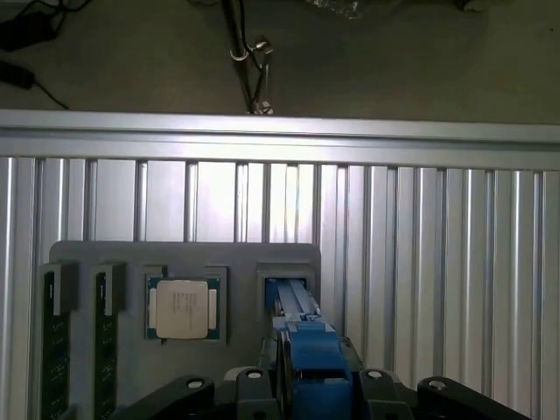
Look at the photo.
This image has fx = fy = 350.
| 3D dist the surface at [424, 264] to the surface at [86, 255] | 10 inches. |
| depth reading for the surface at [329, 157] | 11 inches. |
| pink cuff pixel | No pink cuff in this image. |
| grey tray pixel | [87, 254] |
